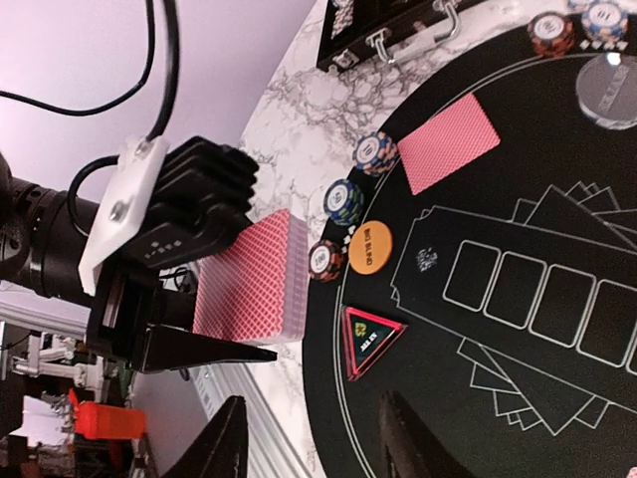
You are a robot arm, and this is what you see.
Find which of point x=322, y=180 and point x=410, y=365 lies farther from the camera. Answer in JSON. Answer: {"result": "point x=322, y=180"}
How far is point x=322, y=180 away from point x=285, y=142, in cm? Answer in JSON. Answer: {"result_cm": 12.9}
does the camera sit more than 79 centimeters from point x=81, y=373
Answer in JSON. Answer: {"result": true}
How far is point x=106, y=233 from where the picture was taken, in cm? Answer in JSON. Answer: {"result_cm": 9.9}
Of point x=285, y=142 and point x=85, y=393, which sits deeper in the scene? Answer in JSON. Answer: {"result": "point x=85, y=393"}
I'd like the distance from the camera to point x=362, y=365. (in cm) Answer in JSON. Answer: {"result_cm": 26.9}
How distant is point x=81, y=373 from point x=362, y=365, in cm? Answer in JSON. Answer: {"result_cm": 135.4}
